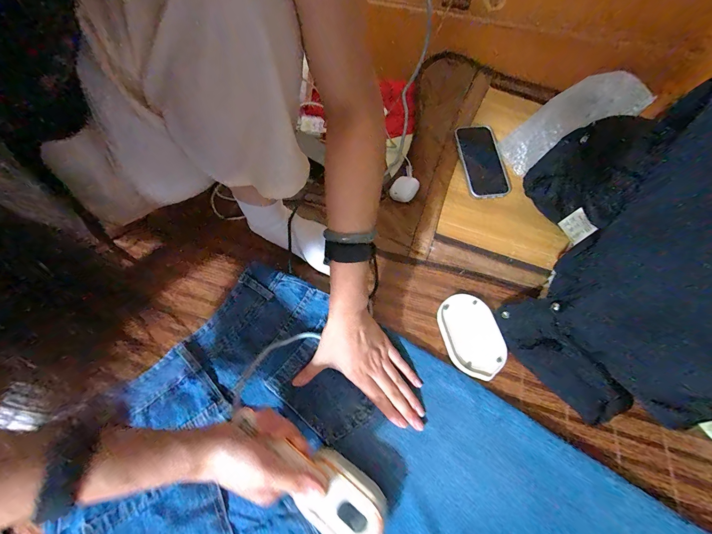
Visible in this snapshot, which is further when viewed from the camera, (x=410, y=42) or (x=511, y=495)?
(x=410, y=42)

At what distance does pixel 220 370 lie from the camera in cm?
43.2

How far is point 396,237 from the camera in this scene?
560mm

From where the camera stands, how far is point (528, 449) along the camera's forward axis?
39.5 centimetres

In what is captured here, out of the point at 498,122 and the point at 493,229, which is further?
the point at 498,122

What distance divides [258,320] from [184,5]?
0.381m

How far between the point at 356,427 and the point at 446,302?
0.236 m

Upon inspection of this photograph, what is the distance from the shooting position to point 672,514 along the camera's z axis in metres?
0.355

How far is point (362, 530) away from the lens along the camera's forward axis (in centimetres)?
32.0

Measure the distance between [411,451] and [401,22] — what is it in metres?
0.749

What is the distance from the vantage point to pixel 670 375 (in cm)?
34.8

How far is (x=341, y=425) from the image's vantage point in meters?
0.410

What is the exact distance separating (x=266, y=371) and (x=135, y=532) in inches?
8.25

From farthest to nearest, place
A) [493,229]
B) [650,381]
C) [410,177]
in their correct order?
[410,177]
[493,229]
[650,381]

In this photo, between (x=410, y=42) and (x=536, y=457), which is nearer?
(x=536, y=457)

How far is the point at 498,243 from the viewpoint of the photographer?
1.720ft

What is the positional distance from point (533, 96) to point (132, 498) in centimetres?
86.2

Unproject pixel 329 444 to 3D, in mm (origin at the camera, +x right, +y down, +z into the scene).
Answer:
(-34, 230, 400)

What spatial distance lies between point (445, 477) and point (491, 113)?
62.5 cm

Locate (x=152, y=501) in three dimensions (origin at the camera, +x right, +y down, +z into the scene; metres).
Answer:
(-0.233, 0.269, 0.354)

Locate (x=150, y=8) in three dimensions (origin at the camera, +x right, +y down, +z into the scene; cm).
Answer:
(-11.6, -14.6, 17.4)

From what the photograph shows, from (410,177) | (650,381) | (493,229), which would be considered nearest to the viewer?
(650,381)

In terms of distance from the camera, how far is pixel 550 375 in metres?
0.428
